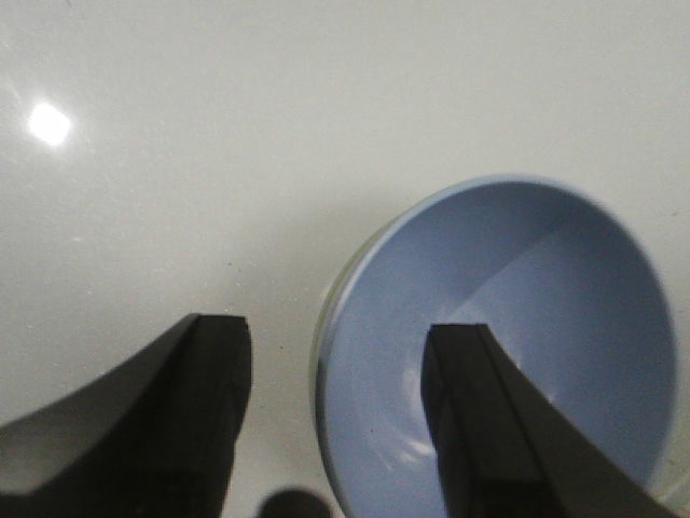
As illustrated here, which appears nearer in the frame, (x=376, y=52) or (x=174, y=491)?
(x=174, y=491)

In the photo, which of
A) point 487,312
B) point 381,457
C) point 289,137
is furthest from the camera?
point 289,137

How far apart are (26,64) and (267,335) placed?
0.165m

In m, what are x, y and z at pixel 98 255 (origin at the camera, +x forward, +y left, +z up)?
(0.236, 0.110, -0.009)

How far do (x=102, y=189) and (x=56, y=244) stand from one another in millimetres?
31

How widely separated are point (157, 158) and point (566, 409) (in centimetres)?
20.9

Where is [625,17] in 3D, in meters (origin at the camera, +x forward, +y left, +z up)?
(0.269, -0.142, 0.110)

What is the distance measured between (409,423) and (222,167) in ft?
0.453

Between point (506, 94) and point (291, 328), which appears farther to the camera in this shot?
point (506, 94)

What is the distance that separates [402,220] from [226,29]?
141 millimetres

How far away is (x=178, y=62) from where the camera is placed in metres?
0.249

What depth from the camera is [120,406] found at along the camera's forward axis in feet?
0.259

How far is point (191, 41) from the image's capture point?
0.821ft

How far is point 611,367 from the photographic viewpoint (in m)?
0.209

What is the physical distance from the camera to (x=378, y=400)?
0.207 m

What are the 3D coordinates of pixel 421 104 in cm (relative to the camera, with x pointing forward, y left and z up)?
(25.6, -3.6, 6.3)

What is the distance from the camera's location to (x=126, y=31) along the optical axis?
0.248m

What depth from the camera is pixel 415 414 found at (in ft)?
0.696

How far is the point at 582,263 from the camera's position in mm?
207

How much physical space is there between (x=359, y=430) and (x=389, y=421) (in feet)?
0.061

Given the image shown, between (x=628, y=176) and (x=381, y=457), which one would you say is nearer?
(x=381, y=457)

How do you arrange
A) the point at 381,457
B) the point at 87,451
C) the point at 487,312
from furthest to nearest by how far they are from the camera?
the point at 487,312
the point at 381,457
the point at 87,451

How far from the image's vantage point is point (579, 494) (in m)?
0.068
